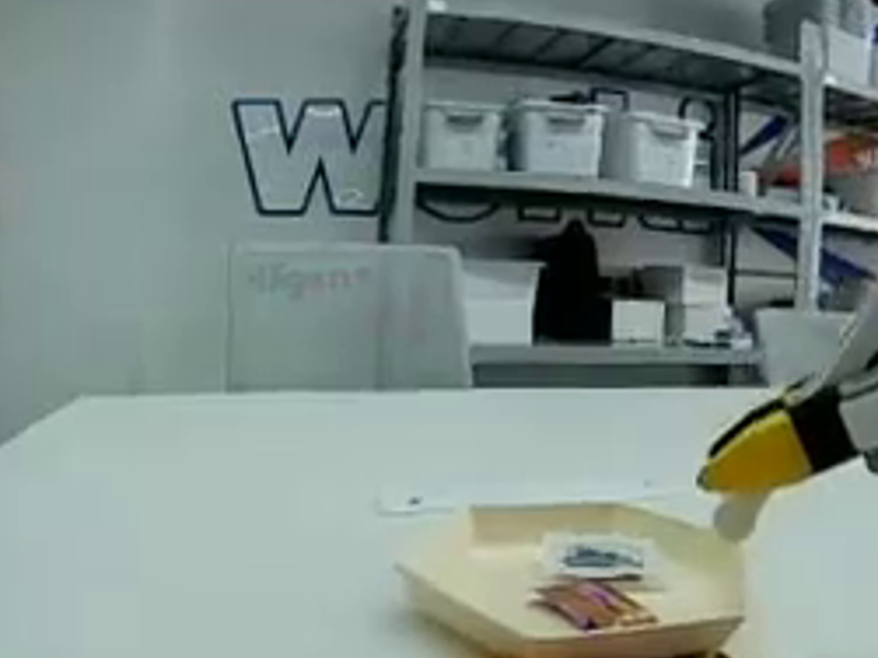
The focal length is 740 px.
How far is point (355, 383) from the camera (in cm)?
133.2
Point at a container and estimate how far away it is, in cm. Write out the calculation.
Position in the image: (550, 134)
Edges: (508, 140), (603, 140)
Size in the image = 603 - 508 = 95 px
True size ≈ 31.3 cm
Distance from the camera = focal length · true size / size in the image = 740 · 31.3 / 95 = 243.8 cm
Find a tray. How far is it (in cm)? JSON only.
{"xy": [690, 600], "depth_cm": 44.7}
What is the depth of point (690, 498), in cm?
68.8
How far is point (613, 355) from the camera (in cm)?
253.8
